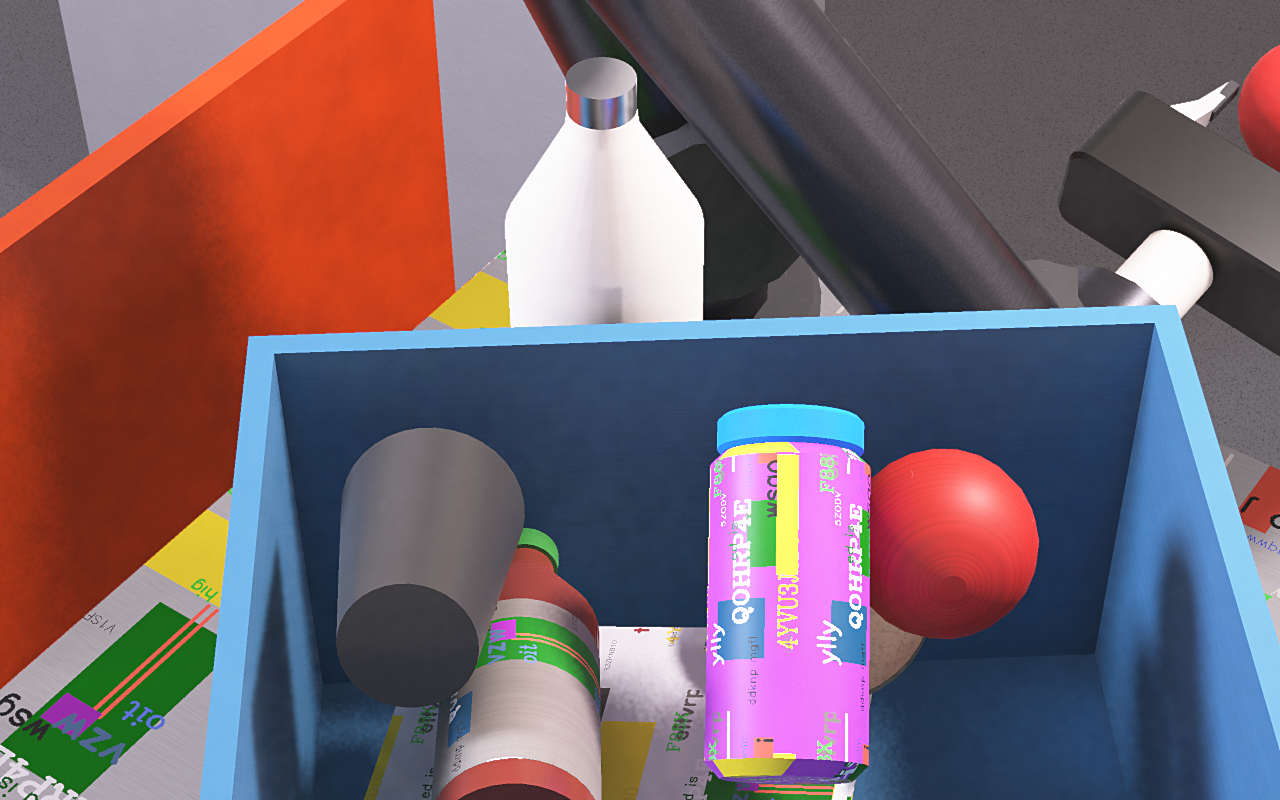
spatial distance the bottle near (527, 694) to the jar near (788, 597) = 4.4 inches
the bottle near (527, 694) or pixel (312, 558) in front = the bottle near (527, 694)
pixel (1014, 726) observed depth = 46.5 inches
